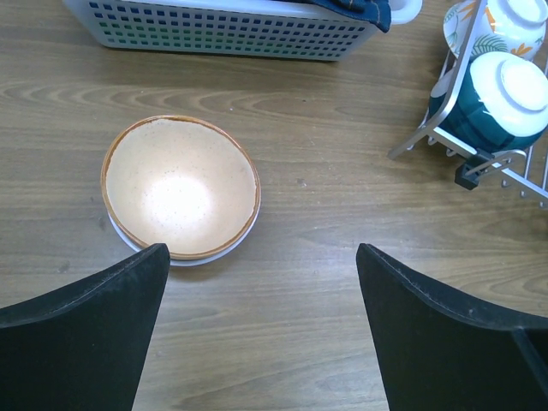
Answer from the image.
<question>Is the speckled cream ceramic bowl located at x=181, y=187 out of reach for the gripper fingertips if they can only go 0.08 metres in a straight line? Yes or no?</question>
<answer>Yes</answer>
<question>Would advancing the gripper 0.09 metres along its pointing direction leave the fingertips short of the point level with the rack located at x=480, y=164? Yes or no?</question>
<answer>Yes</answer>
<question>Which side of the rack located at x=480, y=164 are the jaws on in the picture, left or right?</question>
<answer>Left</answer>
